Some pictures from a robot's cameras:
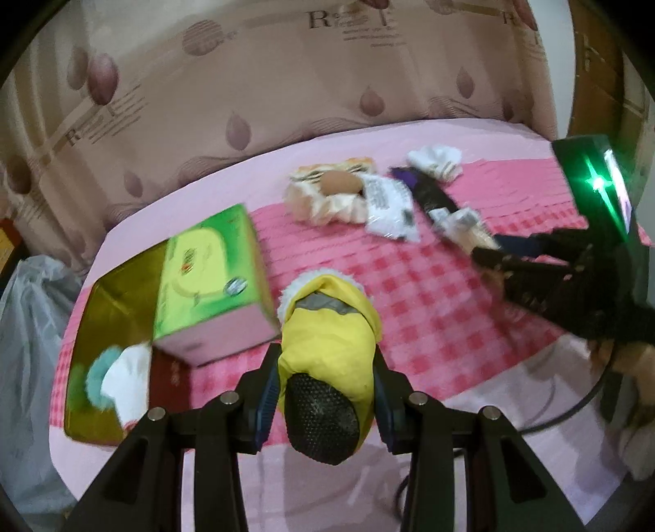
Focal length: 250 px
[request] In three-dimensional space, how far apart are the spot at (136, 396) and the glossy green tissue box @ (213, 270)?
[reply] 13.2cm
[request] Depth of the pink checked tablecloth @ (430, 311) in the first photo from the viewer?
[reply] 19.7cm
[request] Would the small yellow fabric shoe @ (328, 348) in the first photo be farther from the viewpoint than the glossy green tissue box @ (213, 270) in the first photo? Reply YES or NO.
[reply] NO
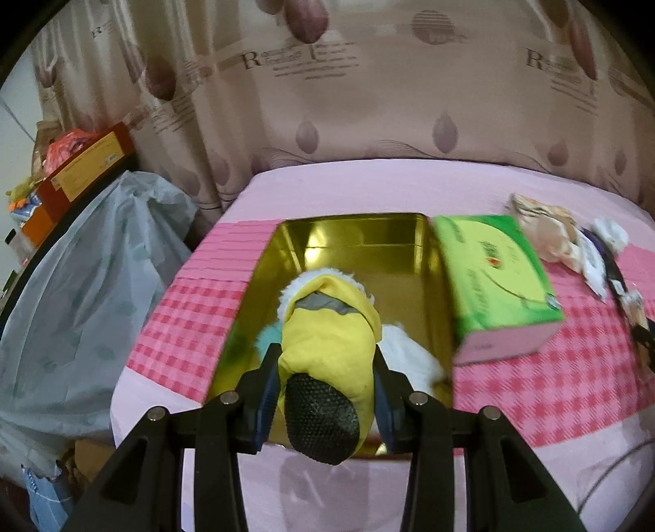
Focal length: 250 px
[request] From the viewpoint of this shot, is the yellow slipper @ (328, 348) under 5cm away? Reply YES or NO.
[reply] NO
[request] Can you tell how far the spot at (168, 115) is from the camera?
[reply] 39.1cm
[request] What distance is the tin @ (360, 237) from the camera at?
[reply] 30.2cm
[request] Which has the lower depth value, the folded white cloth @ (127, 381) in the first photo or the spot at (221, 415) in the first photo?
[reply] the spot at (221, 415) in the first photo
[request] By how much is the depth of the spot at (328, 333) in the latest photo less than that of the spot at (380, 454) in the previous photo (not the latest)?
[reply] 3.1cm
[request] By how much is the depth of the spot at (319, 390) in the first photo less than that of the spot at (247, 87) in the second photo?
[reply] 31.6cm
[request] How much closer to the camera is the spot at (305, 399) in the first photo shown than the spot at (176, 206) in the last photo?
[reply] 62.2cm
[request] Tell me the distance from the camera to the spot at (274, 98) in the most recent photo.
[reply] 42.9cm
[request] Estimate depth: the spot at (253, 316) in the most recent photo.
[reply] 23.7cm
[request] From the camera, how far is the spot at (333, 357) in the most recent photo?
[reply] 9.9cm
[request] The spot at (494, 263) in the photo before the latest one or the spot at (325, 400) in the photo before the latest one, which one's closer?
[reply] the spot at (325, 400) in the photo before the latest one
